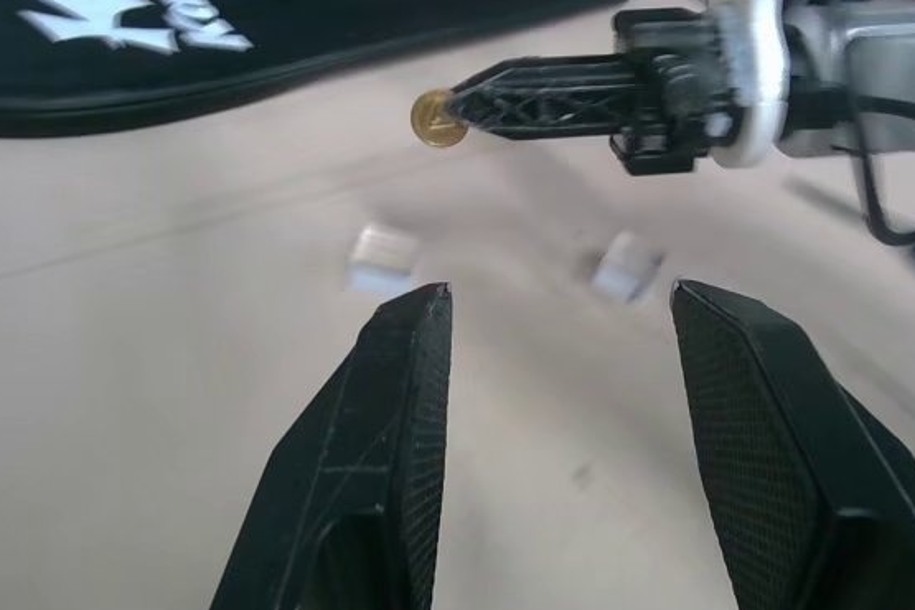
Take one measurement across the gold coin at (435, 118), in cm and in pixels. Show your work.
Real size ≈ 2.4 cm
Opposite edges: (423, 92), (449, 146)
Apparent size = sqrt((449 - 423)^2 + (146 - 92)^2) = 60 px
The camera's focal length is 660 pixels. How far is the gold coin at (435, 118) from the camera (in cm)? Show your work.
Distance = focal length * real size / apparent size = 660 * 2.4 / 60 = 26.4 cm
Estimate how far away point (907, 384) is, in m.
0.345
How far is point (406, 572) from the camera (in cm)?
6.3
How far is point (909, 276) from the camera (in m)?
0.429
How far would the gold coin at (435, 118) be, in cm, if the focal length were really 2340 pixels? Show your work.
Distance = focal length * real size / apparent size = 2340 * 2.4 / 60 = 93.6 cm
